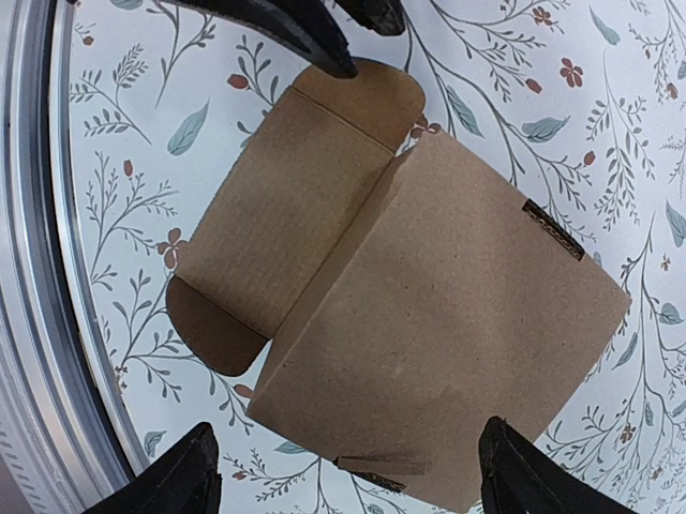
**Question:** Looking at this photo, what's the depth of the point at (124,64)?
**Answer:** Around 6.0 inches

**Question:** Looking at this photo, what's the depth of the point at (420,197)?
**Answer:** Around 4.1 inches

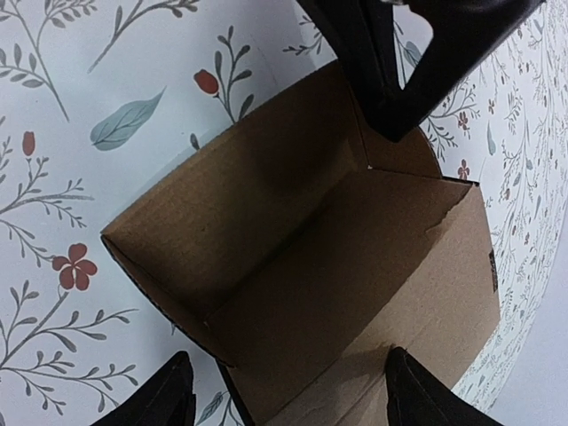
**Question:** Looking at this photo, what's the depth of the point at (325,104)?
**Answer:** Around 4.7 inches

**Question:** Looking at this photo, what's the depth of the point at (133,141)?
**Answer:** Around 3.8 inches

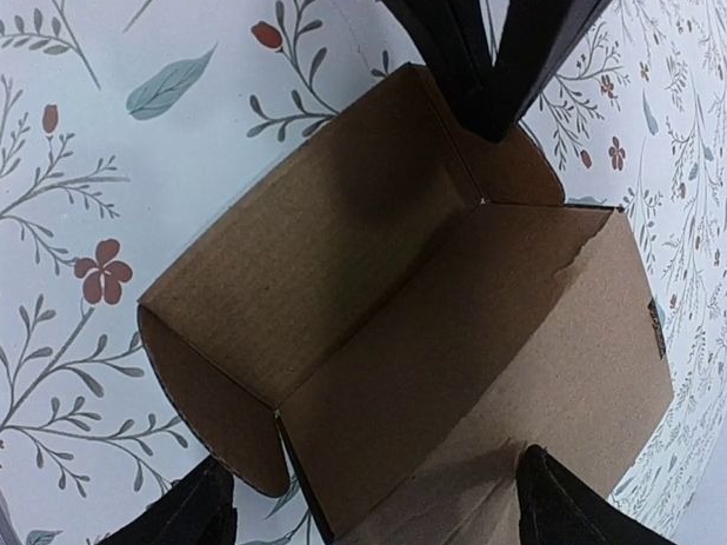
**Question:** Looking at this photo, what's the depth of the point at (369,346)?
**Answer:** Around 4.7 inches

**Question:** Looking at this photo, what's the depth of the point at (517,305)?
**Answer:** Around 3.7 inches

